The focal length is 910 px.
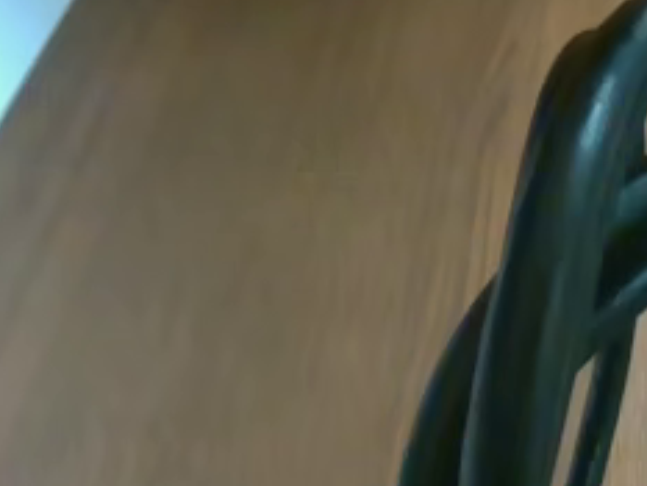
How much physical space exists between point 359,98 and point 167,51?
0.20 metres

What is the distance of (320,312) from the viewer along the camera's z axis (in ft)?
1.66

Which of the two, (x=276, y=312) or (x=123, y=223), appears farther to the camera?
(x=123, y=223)

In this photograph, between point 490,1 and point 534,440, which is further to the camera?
point 490,1

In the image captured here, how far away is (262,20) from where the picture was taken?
70.8cm

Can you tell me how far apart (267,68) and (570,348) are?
61.4 centimetres

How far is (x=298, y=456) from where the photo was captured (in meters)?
0.46

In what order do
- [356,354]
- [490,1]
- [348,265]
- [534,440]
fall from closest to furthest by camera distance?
[534,440] → [356,354] → [348,265] → [490,1]

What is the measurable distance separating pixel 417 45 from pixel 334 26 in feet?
0.27

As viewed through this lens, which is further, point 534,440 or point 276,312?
point 276,312

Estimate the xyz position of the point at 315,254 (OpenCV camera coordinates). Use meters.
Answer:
(-0.003, 0.006, 0.536)

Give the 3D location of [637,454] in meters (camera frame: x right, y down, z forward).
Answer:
(0.138, 0.093, 0.383)

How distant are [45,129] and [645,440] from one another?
52.3 centimetres

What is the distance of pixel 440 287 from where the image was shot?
483 mm

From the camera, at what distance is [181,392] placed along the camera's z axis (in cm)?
51.4

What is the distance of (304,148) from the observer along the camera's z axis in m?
0.60

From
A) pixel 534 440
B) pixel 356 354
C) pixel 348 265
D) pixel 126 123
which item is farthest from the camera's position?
pixel 126 123

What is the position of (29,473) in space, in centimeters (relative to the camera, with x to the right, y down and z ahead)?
(-15.7, 12.5, 52.2)

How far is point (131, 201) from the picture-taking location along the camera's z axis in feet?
2.08

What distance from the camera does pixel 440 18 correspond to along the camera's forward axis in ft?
2.06

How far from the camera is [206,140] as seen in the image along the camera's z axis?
643 mm

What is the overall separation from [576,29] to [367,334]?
0.25 m

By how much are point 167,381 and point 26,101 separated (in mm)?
343
